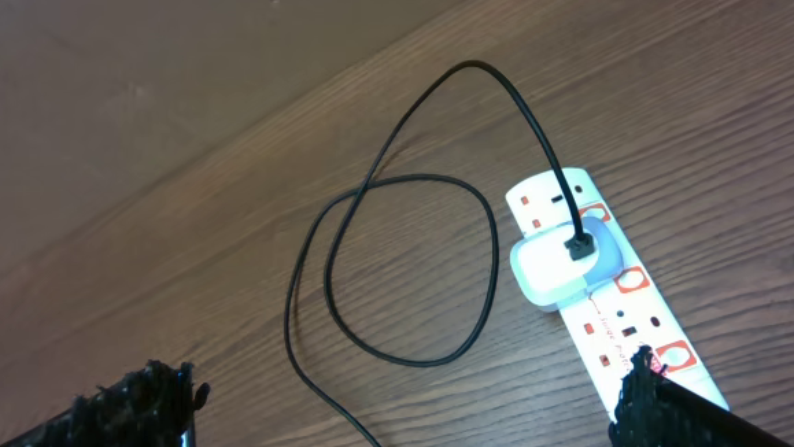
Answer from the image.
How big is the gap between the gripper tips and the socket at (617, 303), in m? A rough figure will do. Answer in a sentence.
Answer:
The Euclidean distance from the gripper fingertips to the socket at (617, 303) is 0.25 m.
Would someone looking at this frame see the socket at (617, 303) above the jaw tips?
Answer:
Yes.
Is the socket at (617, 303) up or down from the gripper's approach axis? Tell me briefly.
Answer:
Go down.
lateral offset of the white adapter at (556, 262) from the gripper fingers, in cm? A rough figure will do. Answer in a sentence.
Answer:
I need to move sideways to line up with the white adapter at (556, 262), and the move is 10 cm to the right.
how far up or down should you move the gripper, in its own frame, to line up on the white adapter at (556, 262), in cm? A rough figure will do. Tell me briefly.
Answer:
Move 7 cm down.
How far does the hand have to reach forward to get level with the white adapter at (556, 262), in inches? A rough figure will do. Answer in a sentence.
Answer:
Counting only the direction the gripper points, the white adapter at (556, 262) is ahead of the jaw tips by 7 in.
